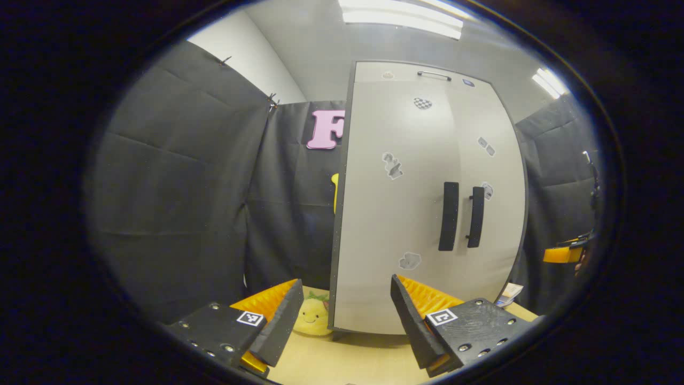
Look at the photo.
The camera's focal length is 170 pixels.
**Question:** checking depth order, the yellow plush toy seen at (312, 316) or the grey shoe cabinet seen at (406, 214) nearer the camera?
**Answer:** The grey shoe cabinet.

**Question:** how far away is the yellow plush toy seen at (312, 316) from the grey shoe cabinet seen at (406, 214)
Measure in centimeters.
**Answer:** Approximately 60.6 cm.

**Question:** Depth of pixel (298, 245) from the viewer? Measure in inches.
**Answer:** Approximately 40.0 in.

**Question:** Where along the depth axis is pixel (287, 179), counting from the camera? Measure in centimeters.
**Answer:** Approximately 106.1 cm.

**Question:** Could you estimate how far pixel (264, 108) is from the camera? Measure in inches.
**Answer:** Approximately 43.3 in.

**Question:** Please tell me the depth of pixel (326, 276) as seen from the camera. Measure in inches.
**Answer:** Approximately 39.8 in.

